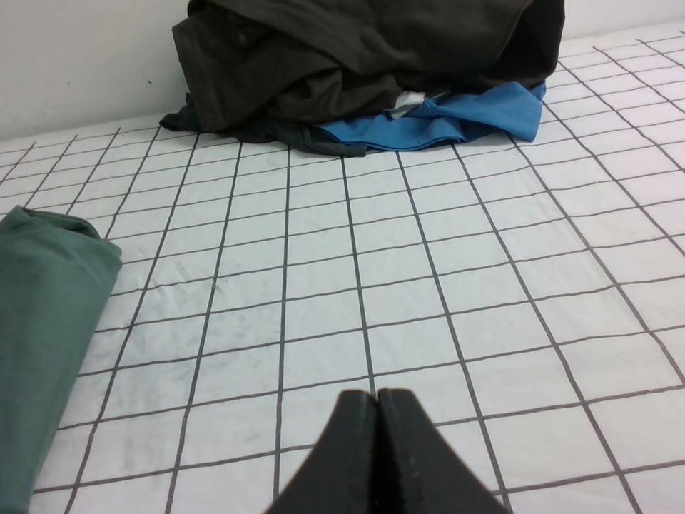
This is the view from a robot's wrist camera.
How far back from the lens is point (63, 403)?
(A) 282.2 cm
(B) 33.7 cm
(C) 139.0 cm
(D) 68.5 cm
(B) 33.7 cm

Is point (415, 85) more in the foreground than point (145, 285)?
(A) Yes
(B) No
(B) No

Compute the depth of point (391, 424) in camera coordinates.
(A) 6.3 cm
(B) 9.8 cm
(B) 9.8 cm

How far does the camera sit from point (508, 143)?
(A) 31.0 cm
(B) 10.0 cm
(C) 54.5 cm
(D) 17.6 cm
(C) 54.5 cm

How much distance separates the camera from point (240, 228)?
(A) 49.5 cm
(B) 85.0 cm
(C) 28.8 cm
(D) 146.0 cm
(A) 49.5 cm

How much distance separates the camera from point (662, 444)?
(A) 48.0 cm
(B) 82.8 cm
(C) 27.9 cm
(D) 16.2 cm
(C) 27.9 cm

